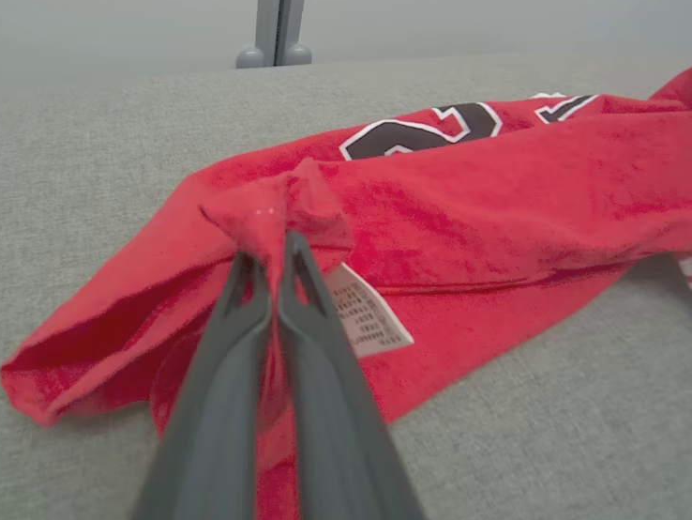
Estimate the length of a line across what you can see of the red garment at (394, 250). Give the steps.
Physical span ≈ 12.2 cm
Edges: (366, 126), (428, 397)
Apparent span = √((428 - 366)² + (397 - 126)²) = 278 px
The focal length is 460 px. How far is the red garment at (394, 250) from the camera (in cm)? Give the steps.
Depth = focal length · physical span / apparent span = 460 · 12.2 / 278 = 20.2 cm
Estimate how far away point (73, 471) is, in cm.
13.7
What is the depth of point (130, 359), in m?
0.139
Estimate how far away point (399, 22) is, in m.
0.662
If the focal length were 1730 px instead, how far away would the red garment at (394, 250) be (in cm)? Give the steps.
Depth = focal length · physical span / apparent span = 1730 · 12.2 / 278 = 75.9 cm
